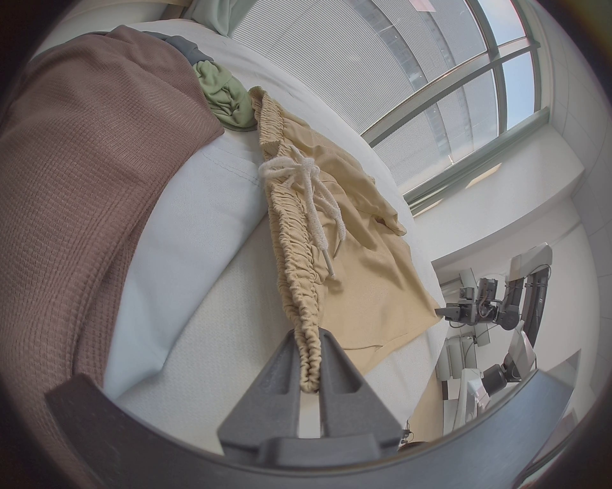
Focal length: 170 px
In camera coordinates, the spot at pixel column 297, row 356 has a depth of 65 millimetres.
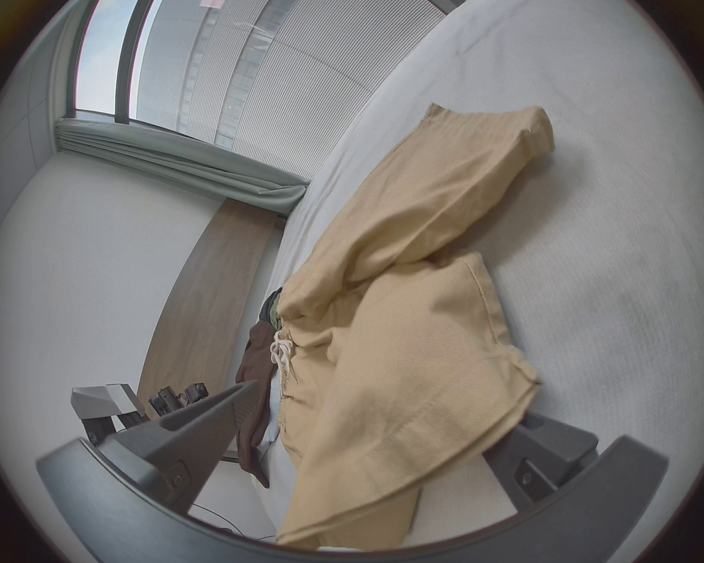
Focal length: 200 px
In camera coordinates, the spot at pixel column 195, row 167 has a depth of 884 millimetres.
